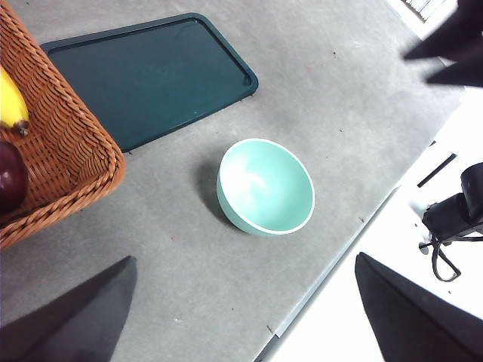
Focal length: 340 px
Laying a cloth over one half of the frame, right or left, which half leaves the yellow banana uncovered?
=> right
If this photo were flipped top-to-bottom, on which side would the woven wicker basket seen at column 74, row 161 appear, left or right?
=> left
